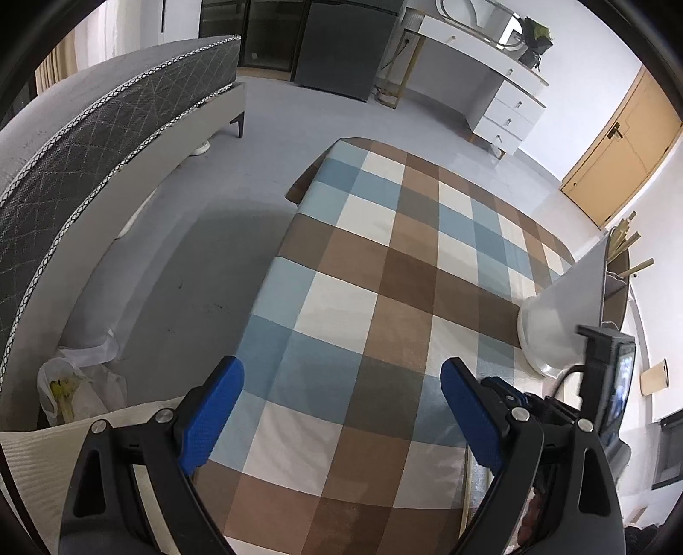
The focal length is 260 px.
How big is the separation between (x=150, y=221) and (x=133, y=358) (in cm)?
39.9

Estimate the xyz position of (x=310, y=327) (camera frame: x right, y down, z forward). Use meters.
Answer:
(-0.025, 0.031, 0.220)

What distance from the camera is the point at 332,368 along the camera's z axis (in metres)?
0.208

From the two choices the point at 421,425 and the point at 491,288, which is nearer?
the point at 421,425

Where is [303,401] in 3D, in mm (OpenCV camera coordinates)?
(-29, 85, 189)

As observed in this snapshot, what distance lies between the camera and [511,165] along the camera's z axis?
1.456 meters

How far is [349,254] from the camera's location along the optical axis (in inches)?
10.42

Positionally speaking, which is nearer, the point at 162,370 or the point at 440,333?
the point at 440,333

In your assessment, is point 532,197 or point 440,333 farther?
point 532,197

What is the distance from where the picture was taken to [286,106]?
106.7 centimetres

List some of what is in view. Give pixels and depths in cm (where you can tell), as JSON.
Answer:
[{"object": "checked tablecloth", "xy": [363, 256], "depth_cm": 26.8}, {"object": "white dresser", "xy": [504, 98], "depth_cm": 100.8}, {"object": "pale cushion", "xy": [34, 461]}, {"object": "plastic bag", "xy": [77, 384]}, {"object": "wooden door", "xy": [619, 150]}, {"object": "white cone-shaped holder", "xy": [564, 308], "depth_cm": 19.9}]

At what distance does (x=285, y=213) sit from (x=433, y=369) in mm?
624

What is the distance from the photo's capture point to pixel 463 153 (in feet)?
4.133

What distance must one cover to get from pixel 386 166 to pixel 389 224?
127mm

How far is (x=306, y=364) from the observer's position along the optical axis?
204 mm

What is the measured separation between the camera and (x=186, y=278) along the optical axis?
0.559m

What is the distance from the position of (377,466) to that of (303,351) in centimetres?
11.4

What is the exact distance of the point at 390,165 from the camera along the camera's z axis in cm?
36.7
